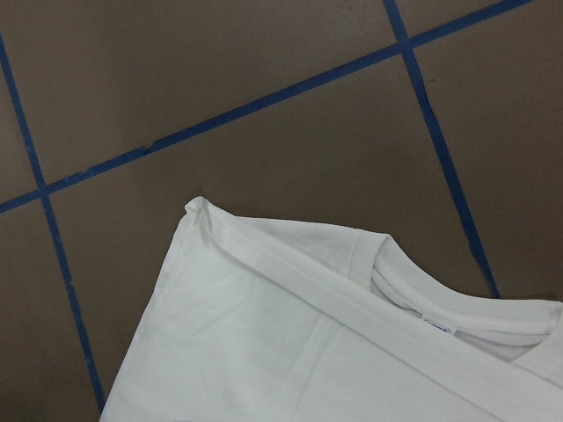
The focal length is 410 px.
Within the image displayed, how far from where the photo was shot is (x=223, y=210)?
0.388 meters

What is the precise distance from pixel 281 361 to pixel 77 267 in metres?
0.230

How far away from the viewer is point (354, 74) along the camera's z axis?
1.207ft

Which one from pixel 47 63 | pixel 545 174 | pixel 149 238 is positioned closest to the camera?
pixel 545 174

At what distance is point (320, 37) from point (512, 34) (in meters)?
0.163

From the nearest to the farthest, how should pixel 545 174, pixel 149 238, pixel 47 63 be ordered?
pixel 545 174 < pixel 149 238 < pixel 47 63

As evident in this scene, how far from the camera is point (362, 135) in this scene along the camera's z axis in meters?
0.366

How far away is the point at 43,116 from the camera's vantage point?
0.432 m

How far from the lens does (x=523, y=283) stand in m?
0.339

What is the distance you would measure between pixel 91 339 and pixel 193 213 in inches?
6.78

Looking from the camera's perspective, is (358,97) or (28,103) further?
(28,103)

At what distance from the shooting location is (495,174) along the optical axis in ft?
1.126

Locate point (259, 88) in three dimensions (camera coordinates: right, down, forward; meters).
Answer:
(-0.022, -0.115, 0.385)

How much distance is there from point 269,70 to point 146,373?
316mm

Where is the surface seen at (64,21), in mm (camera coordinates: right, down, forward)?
(-230, -199, 428)

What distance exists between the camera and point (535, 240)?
337mm

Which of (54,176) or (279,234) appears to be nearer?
(279,234)

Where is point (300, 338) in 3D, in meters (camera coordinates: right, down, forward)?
(0.016, 0.118, 0.374)

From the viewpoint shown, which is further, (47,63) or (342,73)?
(47,63)

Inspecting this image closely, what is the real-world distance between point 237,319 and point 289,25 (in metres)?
0.281

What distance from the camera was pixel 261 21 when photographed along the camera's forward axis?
15.18 inches

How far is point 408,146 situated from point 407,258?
98mm

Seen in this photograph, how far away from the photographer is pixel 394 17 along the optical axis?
36.1cm
